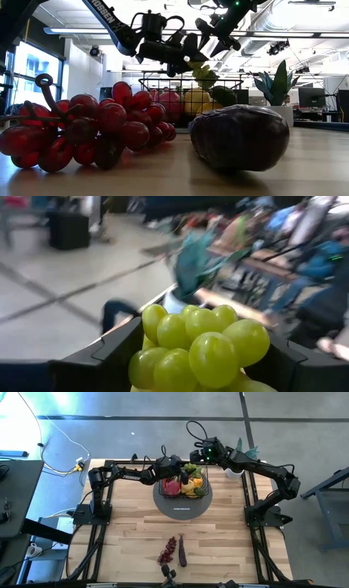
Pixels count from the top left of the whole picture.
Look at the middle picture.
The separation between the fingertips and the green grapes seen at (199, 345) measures 4.0 centimeters.
